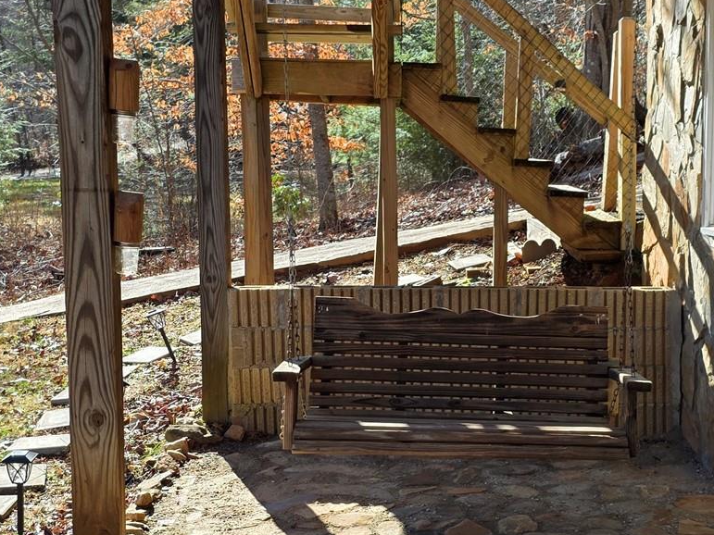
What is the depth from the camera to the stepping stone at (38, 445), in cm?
651.1
